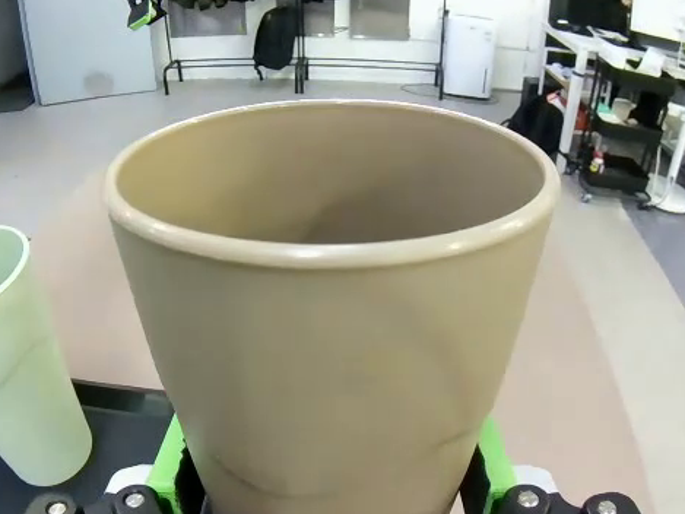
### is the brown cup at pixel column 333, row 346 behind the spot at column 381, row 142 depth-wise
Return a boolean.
False

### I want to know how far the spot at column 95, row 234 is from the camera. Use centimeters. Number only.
54.5

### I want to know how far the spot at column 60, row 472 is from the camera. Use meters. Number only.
0.290

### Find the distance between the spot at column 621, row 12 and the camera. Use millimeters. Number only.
3211

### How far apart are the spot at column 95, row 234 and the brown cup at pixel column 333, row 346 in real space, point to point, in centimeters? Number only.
55.3

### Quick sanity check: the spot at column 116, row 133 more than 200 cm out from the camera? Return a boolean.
True

